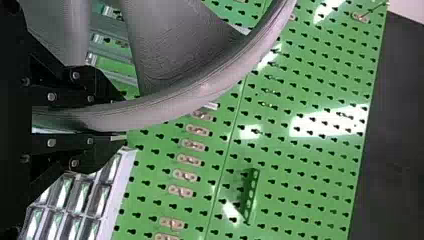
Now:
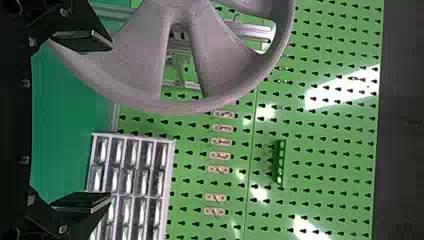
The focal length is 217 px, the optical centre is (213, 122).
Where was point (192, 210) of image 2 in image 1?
[142, 234]
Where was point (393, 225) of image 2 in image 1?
out of view
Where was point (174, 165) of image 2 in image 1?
[130, 179]
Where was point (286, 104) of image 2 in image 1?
[267, 130]
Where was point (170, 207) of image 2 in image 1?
[116, 227]
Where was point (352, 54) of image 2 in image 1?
[343, 89]
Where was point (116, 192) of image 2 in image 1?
[45, 204]
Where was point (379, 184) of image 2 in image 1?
[353, 232]
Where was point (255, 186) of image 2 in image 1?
[219, 216]
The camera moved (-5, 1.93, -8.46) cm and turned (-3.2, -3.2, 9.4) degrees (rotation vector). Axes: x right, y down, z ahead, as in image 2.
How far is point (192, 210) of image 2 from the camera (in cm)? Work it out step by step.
Match in image 1: (142, 234)
Lens distortion: small
Without the rotation = (142, 234) rotated by (3.2, 3.2, -9.4) degrees = (174, 226)
Shift in x = 174 - 192 = -18 px
Pixels from centre = 174 - 213 = -39 px
Depth = (focal length · move right - pixels from centre · move ahead) / shift = (217 · (-5) - (-39) · (-8.46)) / (-18) = (-1085 - 329.94) / (-18) = -1414.94 / (-18) = 78.6 cm
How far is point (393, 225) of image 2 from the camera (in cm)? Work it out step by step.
Match in image 1: out of view, so can't triangulate
Estimated depth ≈ 93.8 cm
